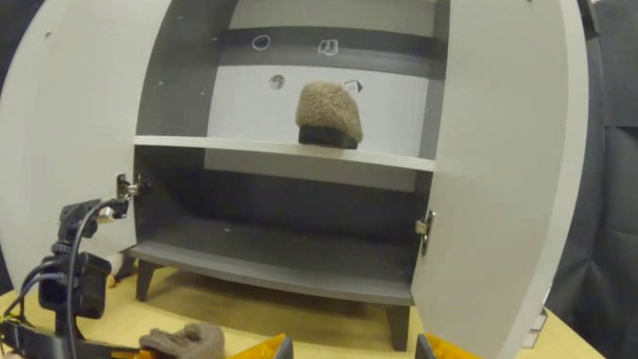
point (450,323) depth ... 213 millimetres
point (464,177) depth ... 249 millimetres
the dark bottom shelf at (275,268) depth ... 415 millimetres
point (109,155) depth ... 377 millimetres
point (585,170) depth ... 737 millimetres
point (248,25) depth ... 648 millimetres
